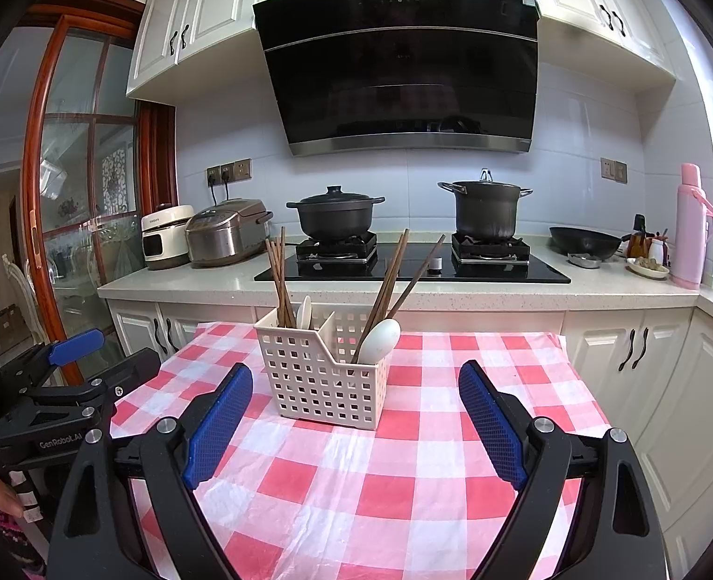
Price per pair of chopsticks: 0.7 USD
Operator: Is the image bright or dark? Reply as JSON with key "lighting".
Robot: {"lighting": "bright"}
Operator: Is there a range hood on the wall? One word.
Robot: Yes
Operator: What's the distance to the cream perforated utensil basket seen at [324, 379] from the camera position, in millimetres?
Robot: 327mm
Operator: Give the depth of the red-and-white checked tablecloth seen at [402, 486] relative to the camera. Answer in millimetres.
Robot: 255mm
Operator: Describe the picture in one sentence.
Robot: A robot gripper with blue pads faces a utensil basket on a checked tablecloth in a kitchen, with pots on the stove behind.
Operator: Compute the norm of the vector from the surface at [434, 187] to the red-and-white checked tablecloth seen at [402, 486]. Answer in millimetres.
Robot: 1018mm
Operator: Hey, which is nearer the camera, the surface at [452, 197] or the surface at [468, 124]?
Robot: the surface at [468, 124]
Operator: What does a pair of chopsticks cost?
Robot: 0.7 USD per pair
